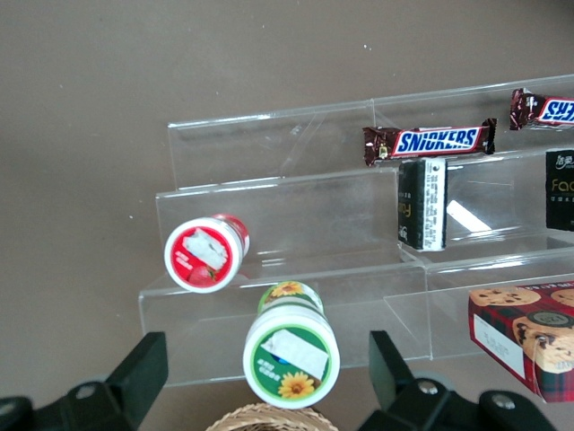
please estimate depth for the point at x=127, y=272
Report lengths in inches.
Approximately 16.7 in.
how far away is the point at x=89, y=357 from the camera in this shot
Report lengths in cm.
Approximately 43.2 cm.
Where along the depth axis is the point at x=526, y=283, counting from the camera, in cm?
Approximately 27.2 cm.
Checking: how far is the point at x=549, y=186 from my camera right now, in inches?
Approximately 12.6 in.
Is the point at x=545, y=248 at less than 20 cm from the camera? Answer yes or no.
No.
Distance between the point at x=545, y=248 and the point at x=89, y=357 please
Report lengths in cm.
Approximately 53.3 cm.
